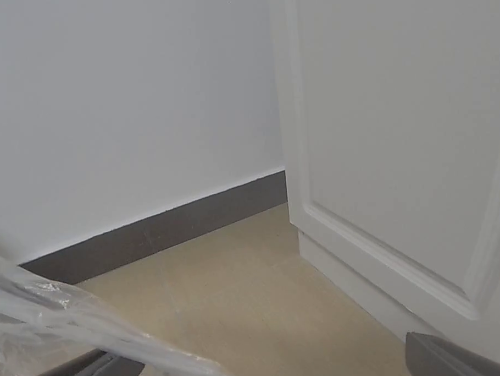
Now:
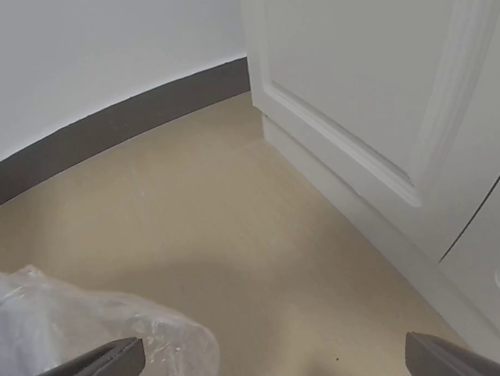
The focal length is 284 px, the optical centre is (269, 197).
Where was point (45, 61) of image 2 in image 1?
[86, 169]
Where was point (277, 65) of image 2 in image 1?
[319, 187]
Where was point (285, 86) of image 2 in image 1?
[328, 207]
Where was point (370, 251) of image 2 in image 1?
hidden
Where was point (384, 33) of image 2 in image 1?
[434, 161]
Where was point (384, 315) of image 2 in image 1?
out of view
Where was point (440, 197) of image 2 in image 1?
[498, 309]
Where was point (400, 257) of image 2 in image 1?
hidden
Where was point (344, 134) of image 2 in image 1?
[392, 253]
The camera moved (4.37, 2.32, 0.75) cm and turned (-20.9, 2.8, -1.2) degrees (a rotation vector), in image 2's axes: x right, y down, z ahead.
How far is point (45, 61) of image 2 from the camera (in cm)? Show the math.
In image 1: (86, 169)
Lens distortion: too large to triangulate
Depth by eye: about 41.6 cm
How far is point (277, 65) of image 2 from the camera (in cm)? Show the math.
In image 1: (319, 187)
Lens distortion: too large to triangulate
Depth by eye: about 37.3 cm
